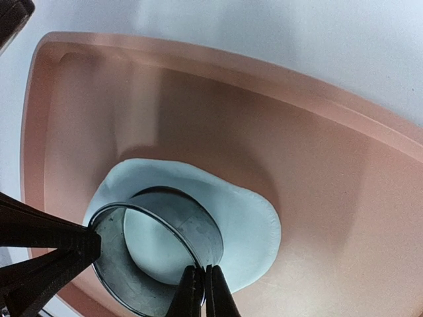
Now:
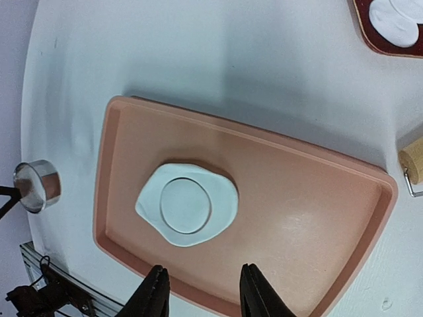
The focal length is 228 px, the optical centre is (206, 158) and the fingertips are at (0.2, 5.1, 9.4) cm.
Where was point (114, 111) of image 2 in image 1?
[46, 61]
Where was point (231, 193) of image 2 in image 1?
[269, 226]
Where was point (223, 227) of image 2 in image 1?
[240, 286]
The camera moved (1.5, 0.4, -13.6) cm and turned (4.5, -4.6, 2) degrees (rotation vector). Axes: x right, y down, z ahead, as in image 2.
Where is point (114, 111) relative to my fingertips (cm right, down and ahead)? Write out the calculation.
Match in image 1: (46, 61)
Lens distortion: too large to triangulate
Depth by eye ≈ 27.8 cm
Right of the camera ≈ -12.0 cm
Down from the camera ≈ -6.2 cm
Offset = (right, down, depth) - fingertips = (-12.0, -6.2, 27.8) - (0.2, 5.1, 9.4) = (-12.2, -11.3, 18.4) cm
Between the fingers? no
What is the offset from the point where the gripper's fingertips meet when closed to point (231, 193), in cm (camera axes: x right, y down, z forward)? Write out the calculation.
Match in image 1: (269, 226)
Lens distortion: small
Corrected for the turn = (269, 226) rotated by (-4.5, 4.6, -2) degrees = (294, 245)
Parallax in x = 294 - 231 = 63 px
Pixels from centre = 294 - 206 = 88 px
Depth = (focal length * move right - pixels from centre * move ahead) / parallax = (228 * 1.5 - 88 * (-13.6)) / 63 = (342 - (-1196.8)) / 63 = 1538.8 / 63 = 24.4 cm
Right of the camera = (x - centre x) * depth / focal length = (231 - 206) * 24.4 / 228 = 2.7 cm
Down from the camera = (y - centre y) * depth / focal length = (193 - 158) * 24.4 / 228 = 3.7 cm
Offset = (right, down, depth) - fingertips = (2.7, 3.7, 24.4) - (0.2, 5.1, 9.4) = (2.5, -1.4, 15.0) cm
Between the fingers? no
